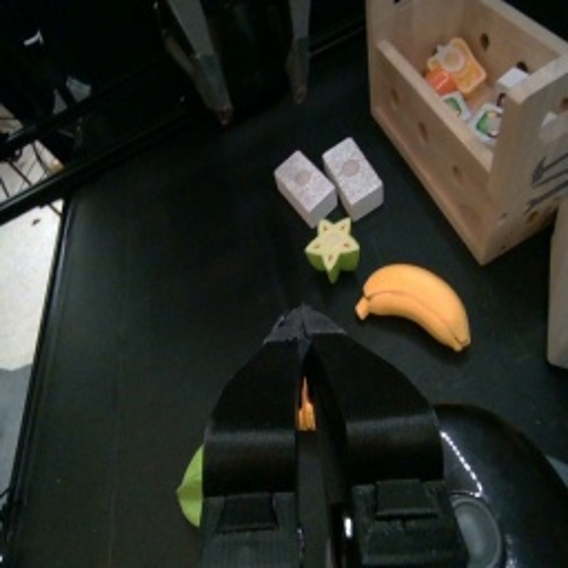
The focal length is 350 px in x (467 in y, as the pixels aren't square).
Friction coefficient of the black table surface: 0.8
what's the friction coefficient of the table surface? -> The table surface's friction coefficient is 0.8.
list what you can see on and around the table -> I can see a banana, a green star-shaped piece, two speckled blocks, a wooden crate with small items in it, and black gripper fingers.
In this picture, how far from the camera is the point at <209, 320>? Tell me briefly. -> Depth: 36.1cm.
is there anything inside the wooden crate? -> Yes, a few small items.
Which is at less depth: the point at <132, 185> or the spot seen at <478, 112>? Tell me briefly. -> It looks like the spot seen at <478, 112> is nearer.
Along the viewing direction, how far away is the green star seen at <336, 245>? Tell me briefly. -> The camera is 32.2cm from the green star seen at <336, 245>.
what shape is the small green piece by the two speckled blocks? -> It's shaped like a star.
